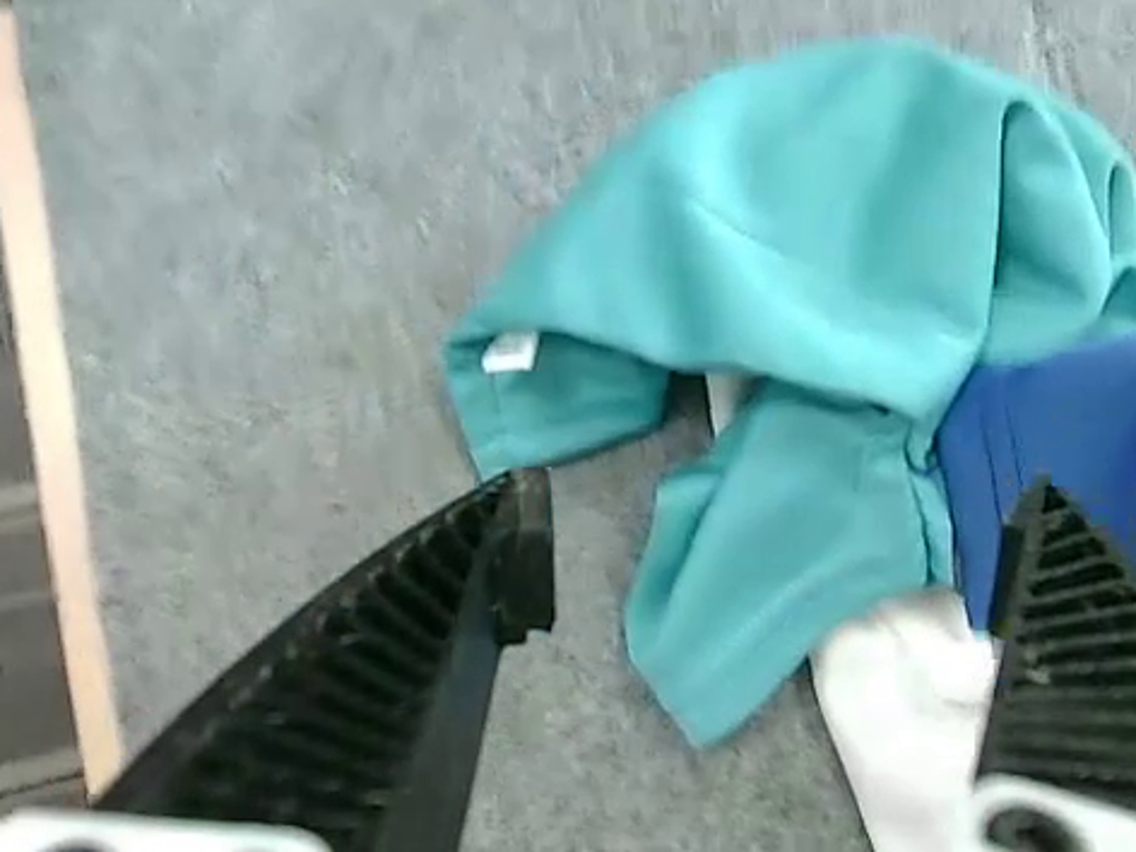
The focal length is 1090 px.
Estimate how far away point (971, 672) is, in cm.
29.3
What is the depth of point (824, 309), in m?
0.27
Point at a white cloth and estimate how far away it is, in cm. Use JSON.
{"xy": [903, 675], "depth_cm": 29.6}
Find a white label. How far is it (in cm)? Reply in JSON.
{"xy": [513, 355], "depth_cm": 29.2}
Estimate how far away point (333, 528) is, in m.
0.30
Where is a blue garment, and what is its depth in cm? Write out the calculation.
Pixel: (850, 222)
Endpoints: (651, 116), (942, 487)
Apparent size = √((942 − 651)² + (487 − 116)²) = 472 px
Actual size ≈ 11.9 cm
Depth = focal length × actual size ÷ apparent size = 1090 × 11.9 ÷ 472 = 27.5 cm
